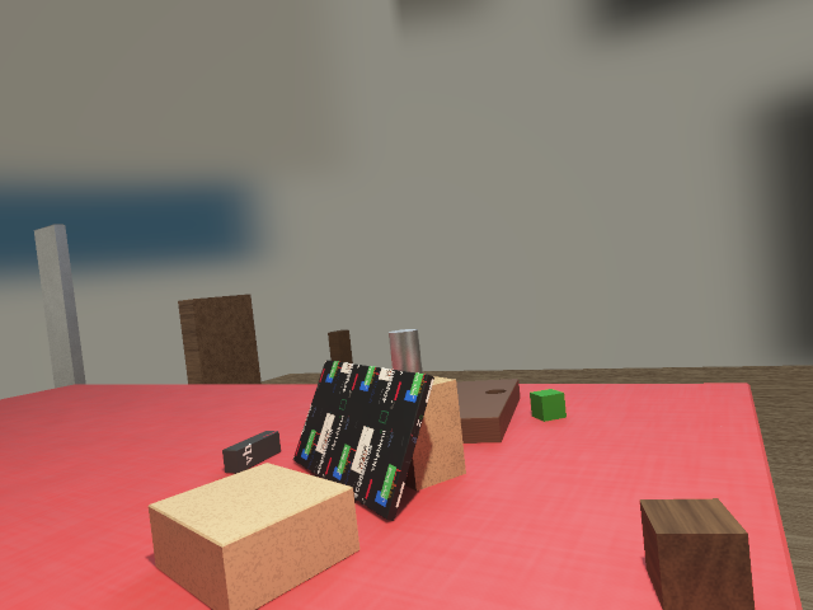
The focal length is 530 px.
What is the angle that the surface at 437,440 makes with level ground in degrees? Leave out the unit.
90
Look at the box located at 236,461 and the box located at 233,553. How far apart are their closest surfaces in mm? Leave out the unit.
98
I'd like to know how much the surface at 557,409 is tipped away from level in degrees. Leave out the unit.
90
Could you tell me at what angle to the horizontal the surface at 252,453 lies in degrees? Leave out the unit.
90
